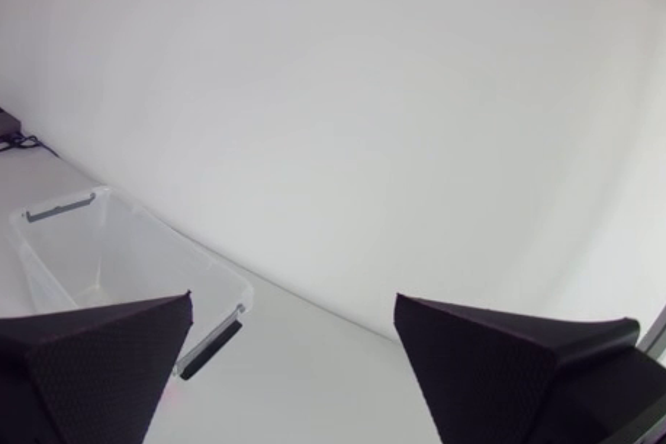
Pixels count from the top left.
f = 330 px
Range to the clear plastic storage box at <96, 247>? 44.4cm
